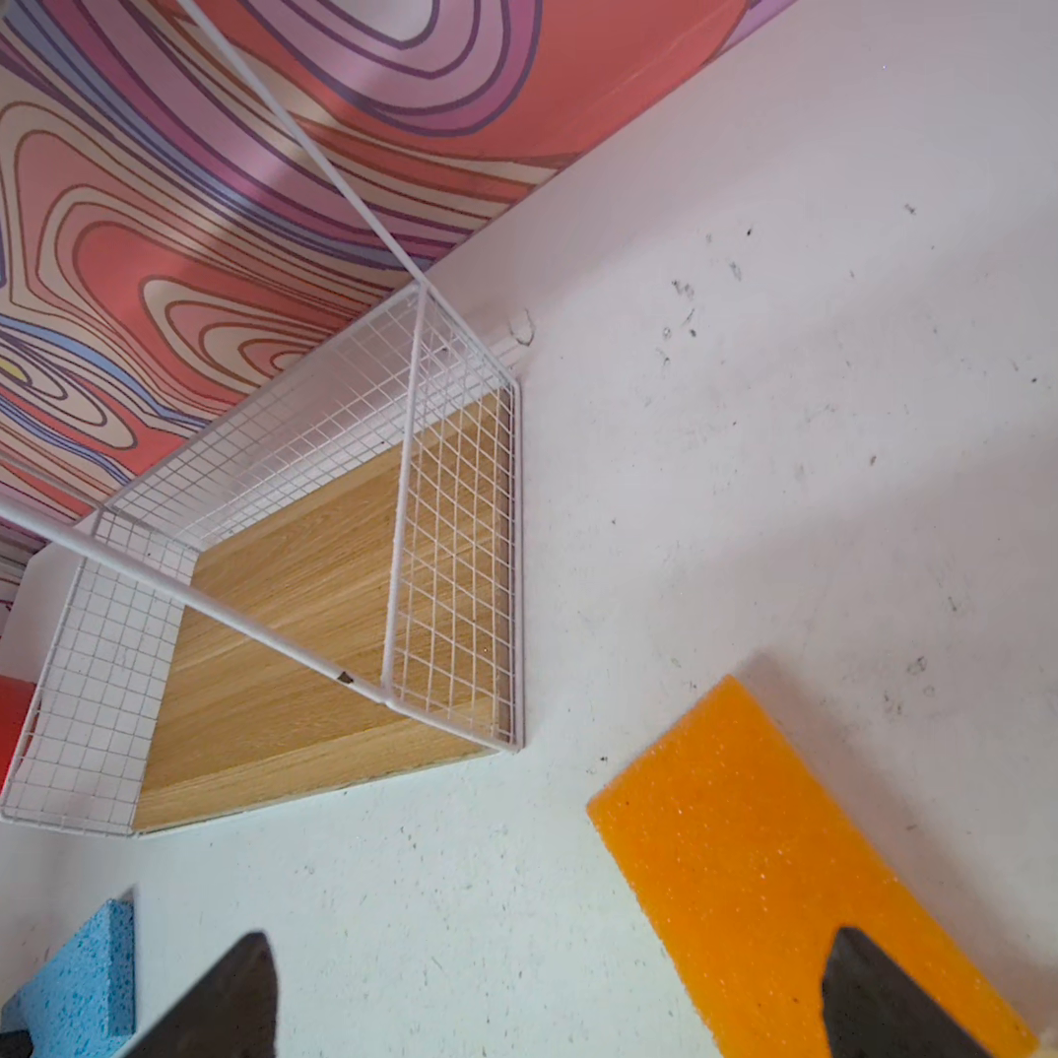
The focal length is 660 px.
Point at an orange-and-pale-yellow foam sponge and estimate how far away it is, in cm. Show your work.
Pixel: (751, 868)
Edge pixels: (701, 1014), (884, 862)
Size in the image = √((884 − 701)² + (1014 − 862)²) = 238 px
True size ≈ 6.8 cm
Depth = focal length × true size / size in the image = 660 × 6.8 / 238 = 18.9 cm
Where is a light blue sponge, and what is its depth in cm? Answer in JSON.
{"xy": [75, 1003], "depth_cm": 38.4}
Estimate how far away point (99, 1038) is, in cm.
36.0
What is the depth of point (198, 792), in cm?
38.7
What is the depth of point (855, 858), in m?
0.184
